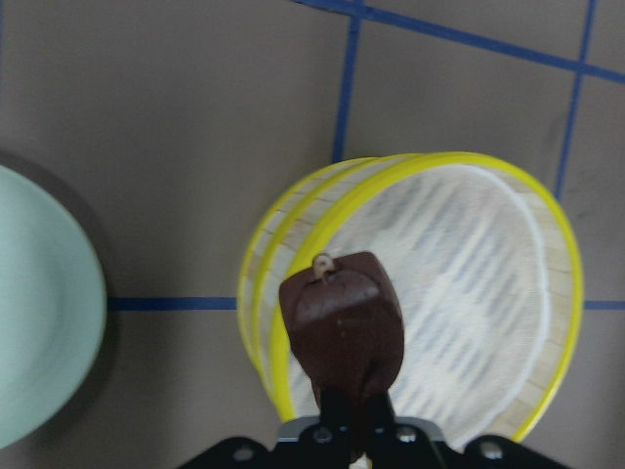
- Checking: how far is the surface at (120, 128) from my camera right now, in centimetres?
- I'd estimate 31.2 cm.
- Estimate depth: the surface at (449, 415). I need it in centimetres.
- Looks like 33.4 cm.
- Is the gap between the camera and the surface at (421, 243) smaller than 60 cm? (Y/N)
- Y
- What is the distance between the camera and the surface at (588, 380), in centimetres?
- It's 50.9 cm away.
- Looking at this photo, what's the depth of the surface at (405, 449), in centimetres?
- It's roughly 10.8 cm from the lens.
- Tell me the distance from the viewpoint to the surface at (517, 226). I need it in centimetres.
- 32.7 cm, roughly.
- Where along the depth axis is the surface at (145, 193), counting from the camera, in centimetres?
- 32.3 cm or so.
